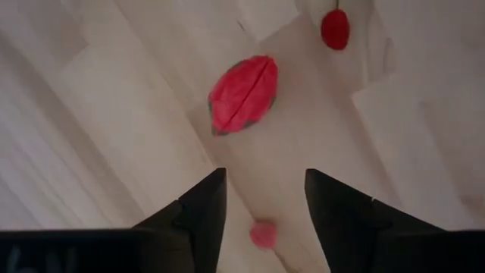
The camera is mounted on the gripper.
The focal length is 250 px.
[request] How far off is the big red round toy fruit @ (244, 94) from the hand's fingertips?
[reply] 3.4 inches
